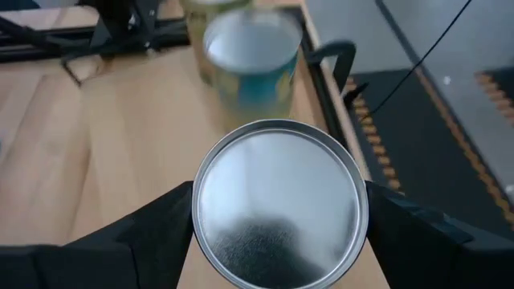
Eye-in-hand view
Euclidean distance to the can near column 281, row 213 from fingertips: 1.3 cm
